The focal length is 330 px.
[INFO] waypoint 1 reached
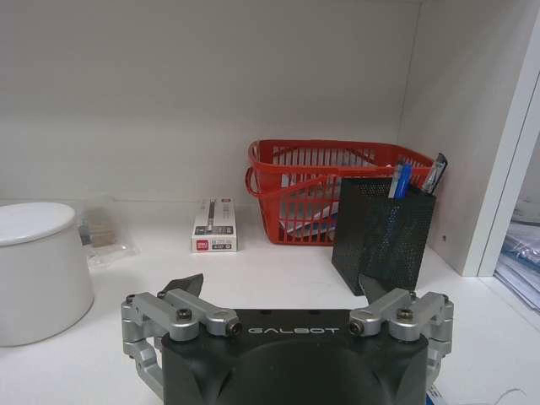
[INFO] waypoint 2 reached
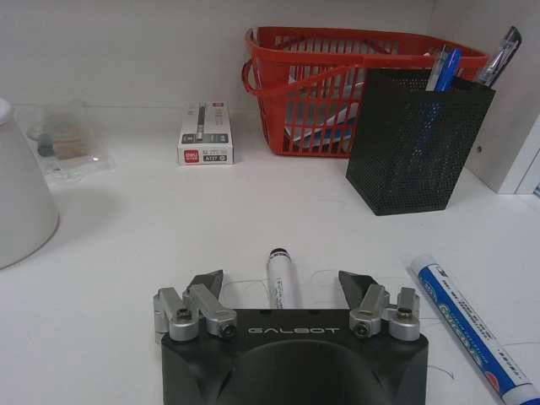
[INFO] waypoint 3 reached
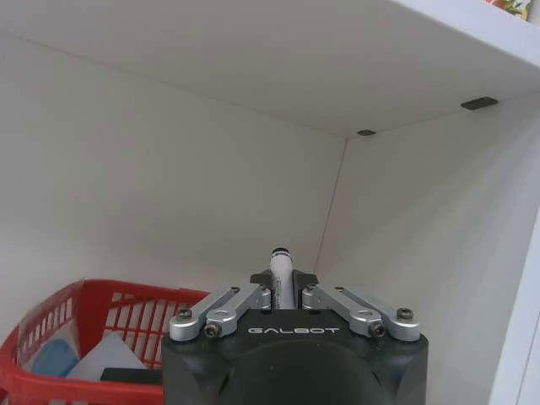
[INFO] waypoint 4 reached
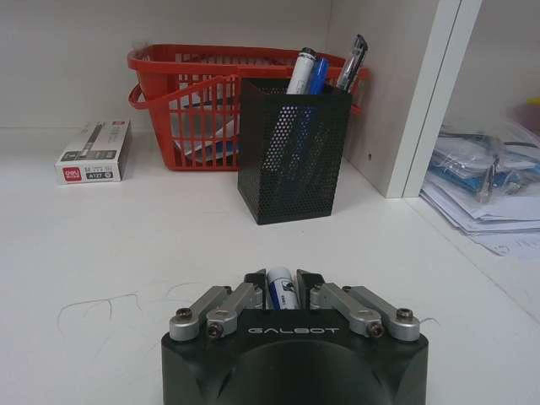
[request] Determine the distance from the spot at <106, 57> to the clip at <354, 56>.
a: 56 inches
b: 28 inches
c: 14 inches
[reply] c
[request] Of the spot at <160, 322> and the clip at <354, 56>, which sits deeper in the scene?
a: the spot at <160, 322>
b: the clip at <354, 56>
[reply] b
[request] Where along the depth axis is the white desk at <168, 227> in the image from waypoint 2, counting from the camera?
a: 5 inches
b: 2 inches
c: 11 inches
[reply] c
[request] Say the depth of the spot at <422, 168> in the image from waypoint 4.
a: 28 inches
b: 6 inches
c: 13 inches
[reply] c
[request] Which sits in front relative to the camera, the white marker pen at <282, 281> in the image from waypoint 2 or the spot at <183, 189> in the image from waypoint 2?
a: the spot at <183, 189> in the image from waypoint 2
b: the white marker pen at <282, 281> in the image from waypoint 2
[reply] b
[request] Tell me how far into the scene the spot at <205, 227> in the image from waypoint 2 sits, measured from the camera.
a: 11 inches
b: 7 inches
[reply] a
